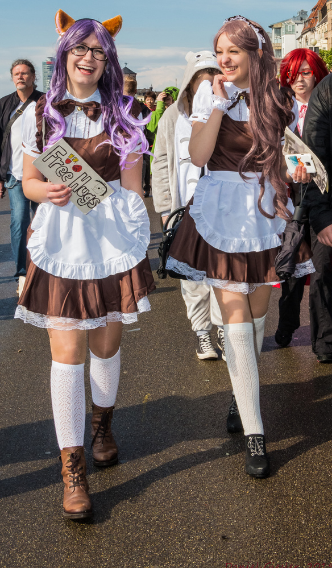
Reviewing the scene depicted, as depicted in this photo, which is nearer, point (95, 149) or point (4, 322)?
point (95, 149)

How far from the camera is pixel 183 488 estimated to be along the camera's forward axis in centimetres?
310

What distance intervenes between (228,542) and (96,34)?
224 cm

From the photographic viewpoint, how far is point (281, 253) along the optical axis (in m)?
3.18

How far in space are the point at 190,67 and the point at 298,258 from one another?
1683 millimetres

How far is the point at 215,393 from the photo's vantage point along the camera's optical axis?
420 centimetres

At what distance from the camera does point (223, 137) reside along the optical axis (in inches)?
126

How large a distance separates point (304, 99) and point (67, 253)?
10.8ft

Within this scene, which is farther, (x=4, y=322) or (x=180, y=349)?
(x=4, y=322)

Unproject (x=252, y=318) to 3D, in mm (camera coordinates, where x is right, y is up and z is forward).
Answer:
(449, -177, 3415)

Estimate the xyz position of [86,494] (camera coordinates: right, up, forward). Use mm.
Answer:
(-352, -930, 2909)

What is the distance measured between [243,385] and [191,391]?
1031 mm

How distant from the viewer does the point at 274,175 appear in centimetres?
319

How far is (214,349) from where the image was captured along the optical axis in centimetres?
484

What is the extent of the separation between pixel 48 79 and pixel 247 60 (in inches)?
36.7

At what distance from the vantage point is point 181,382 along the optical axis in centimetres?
441

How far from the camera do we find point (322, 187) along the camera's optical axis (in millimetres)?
3252

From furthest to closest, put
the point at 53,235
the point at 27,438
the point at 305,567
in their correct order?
the point at 27,438
the point at 53,235
the point at 305,567

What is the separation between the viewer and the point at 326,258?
462cm

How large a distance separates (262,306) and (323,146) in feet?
3.01

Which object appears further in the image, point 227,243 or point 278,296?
point 278,296

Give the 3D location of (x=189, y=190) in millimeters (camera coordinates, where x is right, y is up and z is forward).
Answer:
(163, 662, 4671)

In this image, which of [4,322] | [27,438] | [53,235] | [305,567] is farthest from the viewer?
[4,322]
